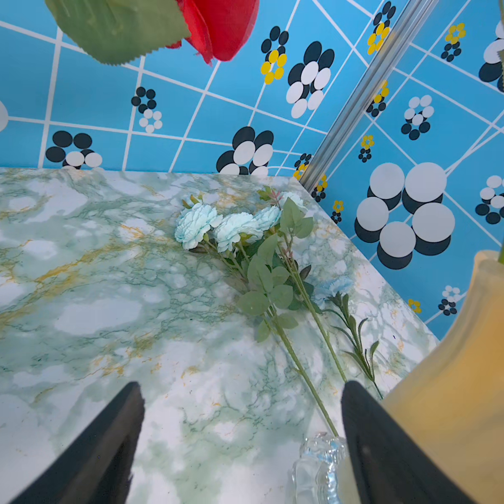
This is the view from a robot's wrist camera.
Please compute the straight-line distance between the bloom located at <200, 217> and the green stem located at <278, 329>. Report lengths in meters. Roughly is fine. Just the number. 0.18
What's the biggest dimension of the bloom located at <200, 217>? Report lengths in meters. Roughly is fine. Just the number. 0.07
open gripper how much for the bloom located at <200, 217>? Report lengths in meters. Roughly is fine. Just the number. 0.04
